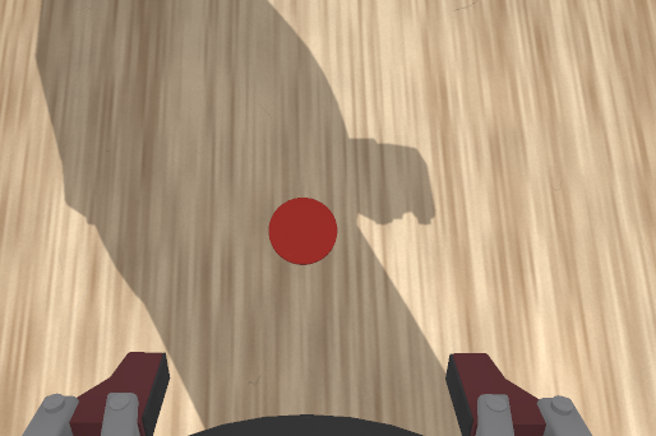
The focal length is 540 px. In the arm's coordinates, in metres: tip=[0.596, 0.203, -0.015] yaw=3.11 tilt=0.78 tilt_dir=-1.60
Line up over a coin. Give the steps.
Coin: at (303, 231)
Going straight down, the gripper lands at: (307, 365)
Offset right in the picture ~ -0.002 m
Offset up in the picture ~ 0.048 m
Picture right, in the arm's axes = (cos(yaw), sin(yaw)) = (cos(3.11), sin(3.11)) = (-1.000, 0.032)
Picture up, in the arm's axes = (-sin(yaw), cos(yaw)) = (-0.032, -1.000)
Move = offset right * picture right + offset up * picture up = -0.002 * (-1.000, 0.032) + 0.048 * (-0.032, -1.000) = (0.000, -0.048) m
Goal = tip + move = (0.596, 0.203) + (0.000, -0.048) = (0.596, 0.155) m
Distance to move = sqrt(0.000**2 + (-0.048)**2) = 0.048 m
Lined up already (within 0.02 m)? 0.048 >= 0.02, so no
